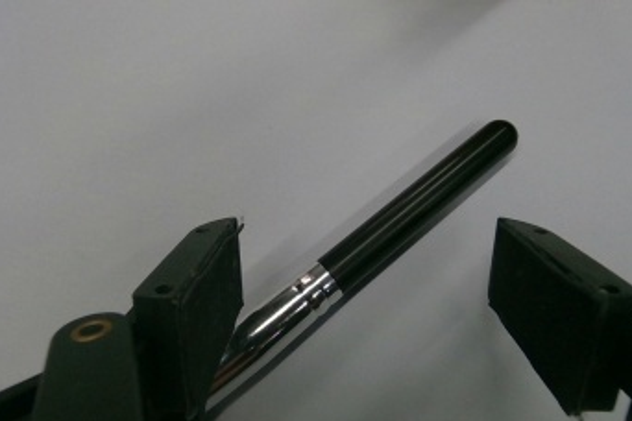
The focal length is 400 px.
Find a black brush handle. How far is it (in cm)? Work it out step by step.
Position in the image: (377, 242)
Edge pixels: (410, 187), (437, 220)
Span in the image = √((437 − 410)² + (220 − 187)²) = 43 px
Real span ≈ 1.3 cm
Distance = focal length × real span ÷ span in the image = 400 × 1.3 ÷ 43 = 12.1 cm
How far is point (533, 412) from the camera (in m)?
0.101
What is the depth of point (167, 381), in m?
0.066
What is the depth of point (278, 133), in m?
0.137
